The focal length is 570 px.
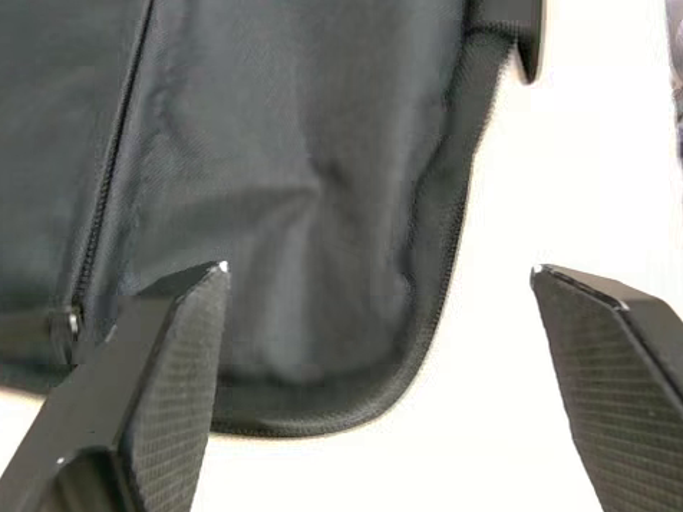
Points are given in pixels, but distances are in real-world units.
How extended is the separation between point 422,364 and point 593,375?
0.067m

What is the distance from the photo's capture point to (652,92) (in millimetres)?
184

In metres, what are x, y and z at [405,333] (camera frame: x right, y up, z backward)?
(0.017, -0.020, -0.151)

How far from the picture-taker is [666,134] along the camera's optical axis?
18.0cm

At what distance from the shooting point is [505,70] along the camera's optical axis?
7.27 inches

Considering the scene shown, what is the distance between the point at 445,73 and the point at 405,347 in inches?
3.58

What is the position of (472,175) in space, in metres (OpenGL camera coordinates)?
(0.040, 0.025, -0.173)

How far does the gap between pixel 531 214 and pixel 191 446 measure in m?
0.126

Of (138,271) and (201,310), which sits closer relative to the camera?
(201,310)

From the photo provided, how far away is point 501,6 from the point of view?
0.191m

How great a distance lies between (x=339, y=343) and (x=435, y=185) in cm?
5.6

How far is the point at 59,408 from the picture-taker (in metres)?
0.063

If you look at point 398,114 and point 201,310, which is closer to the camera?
point 201,310

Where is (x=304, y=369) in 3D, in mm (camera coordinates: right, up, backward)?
(-10, -29, -148)

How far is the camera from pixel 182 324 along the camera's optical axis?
0.250ft

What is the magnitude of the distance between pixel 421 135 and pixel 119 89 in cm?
9.7

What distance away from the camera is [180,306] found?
0.256 feet

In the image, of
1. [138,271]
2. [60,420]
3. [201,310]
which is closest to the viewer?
[60,420]

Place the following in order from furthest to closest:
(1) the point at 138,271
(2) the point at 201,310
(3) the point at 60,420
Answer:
(1) the point at 138,271 > (2) the point at 201,310 > (3) the point at 60,420

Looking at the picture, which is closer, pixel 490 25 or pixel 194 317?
pixel 194 317

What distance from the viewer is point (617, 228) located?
0.553ft

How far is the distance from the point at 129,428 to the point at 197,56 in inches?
5.91

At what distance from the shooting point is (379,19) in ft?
0.616
